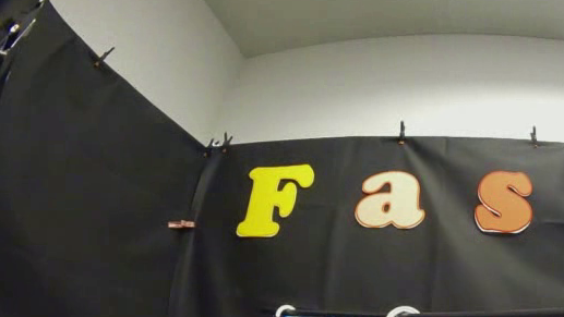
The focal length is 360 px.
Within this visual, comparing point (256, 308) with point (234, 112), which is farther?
point (234, 112)

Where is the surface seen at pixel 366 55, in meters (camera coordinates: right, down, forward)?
(0.514, -0.847, 2.348)

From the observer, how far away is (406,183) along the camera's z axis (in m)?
1.130

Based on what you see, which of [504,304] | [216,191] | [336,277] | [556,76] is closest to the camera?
[504,304]

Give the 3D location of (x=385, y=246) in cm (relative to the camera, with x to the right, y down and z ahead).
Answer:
(32.3, 31.6, 102.2)

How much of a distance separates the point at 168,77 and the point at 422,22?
5.701ft

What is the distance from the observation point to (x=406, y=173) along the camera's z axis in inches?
45.52

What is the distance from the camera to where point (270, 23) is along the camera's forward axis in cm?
258.3

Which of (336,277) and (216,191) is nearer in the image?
(336,277)

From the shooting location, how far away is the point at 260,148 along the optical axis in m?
1.454

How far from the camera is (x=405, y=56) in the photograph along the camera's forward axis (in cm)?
219.1

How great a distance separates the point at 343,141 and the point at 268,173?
31.5 centimetres

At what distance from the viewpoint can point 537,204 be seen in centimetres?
88.1

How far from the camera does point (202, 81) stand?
2.381 meters

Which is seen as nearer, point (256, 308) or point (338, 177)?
point (256, 308)

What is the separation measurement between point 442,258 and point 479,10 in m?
2.001

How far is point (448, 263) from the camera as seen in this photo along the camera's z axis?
2.957 ft

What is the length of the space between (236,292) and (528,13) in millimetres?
2492

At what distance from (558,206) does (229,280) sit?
3.810 ft

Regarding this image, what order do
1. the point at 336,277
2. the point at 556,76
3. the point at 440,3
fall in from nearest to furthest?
the point at 336,277, the point at 556,76, the point at 440,3

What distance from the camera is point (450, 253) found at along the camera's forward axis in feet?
3.015

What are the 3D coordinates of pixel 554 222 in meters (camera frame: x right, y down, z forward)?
(0.836, 0.195, 0.815)

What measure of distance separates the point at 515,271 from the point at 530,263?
0.060 m
